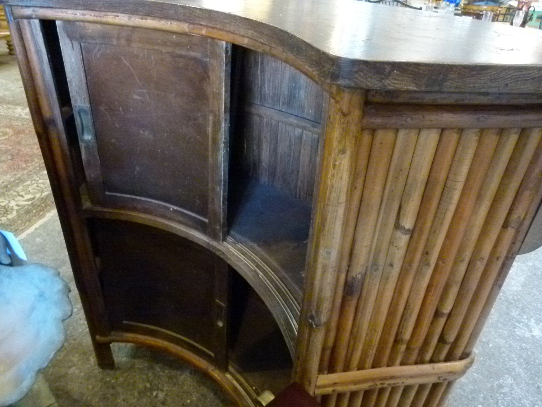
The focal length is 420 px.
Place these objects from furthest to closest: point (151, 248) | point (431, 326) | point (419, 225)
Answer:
point (151, 248)
point (431, 326)
point (419, 225)

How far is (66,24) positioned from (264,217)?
0.62 m

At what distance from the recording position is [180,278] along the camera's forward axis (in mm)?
1247

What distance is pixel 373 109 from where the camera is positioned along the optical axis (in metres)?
0.54

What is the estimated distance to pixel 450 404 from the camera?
146 centimetres

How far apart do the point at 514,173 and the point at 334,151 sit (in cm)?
29

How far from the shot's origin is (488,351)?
1675 millimetres

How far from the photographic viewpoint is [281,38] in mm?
594

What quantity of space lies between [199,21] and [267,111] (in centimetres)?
39

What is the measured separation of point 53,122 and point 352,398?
941 millimetres

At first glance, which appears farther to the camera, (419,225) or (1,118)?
(1,118)

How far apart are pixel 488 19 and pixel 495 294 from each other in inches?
112

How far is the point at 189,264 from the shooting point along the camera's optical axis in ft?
3.94

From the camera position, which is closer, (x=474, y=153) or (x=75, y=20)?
(x=474, y=153)

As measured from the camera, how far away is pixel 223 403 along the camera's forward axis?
4.74 ft

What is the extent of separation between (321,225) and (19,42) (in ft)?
2.65

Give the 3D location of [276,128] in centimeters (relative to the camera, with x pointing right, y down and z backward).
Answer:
(1, -20, -112)

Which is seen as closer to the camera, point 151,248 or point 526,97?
point 526,97

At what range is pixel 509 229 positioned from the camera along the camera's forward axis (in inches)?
27.3

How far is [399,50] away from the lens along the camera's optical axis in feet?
1.71

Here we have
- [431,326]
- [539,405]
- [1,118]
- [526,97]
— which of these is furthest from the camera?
[1,118]

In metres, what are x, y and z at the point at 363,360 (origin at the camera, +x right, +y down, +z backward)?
(0.18, 0.31, -0.83)

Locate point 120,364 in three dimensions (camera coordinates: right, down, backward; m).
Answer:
(-0.56, 0.59, -1.56)
